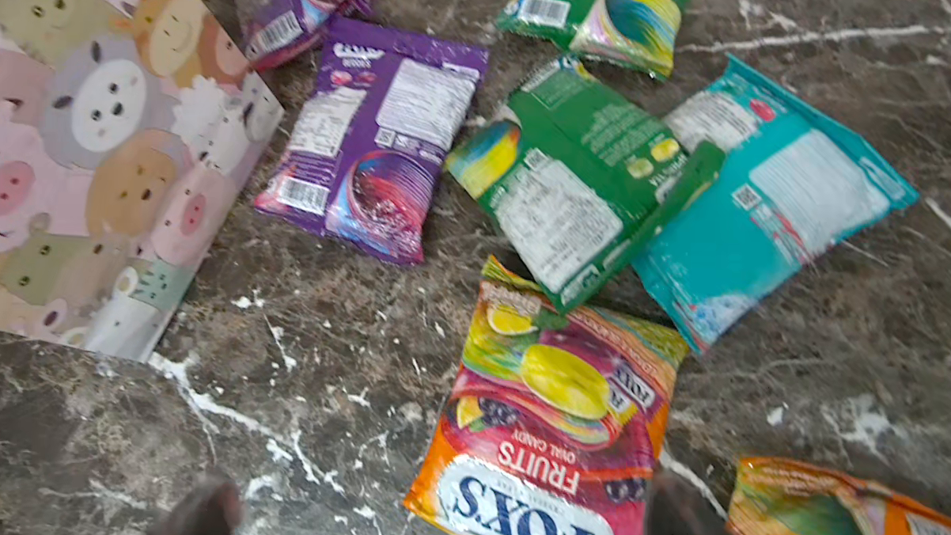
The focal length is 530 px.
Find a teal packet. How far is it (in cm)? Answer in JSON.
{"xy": [804, 186], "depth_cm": 31.7}
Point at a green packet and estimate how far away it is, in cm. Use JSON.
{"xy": [577, 169], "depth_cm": 33.0}
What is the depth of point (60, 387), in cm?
38.9
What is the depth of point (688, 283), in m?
0.315
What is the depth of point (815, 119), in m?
0.336
